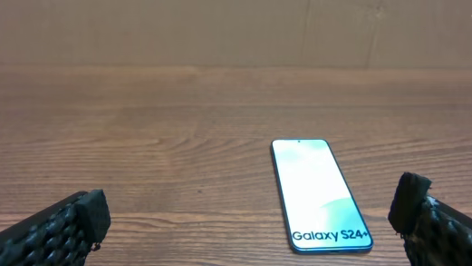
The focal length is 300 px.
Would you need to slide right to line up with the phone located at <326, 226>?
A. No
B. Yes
B
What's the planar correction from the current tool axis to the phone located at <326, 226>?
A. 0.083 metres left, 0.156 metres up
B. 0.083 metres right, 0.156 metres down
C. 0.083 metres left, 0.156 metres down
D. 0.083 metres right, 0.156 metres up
B
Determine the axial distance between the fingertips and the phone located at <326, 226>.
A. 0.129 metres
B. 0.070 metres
A
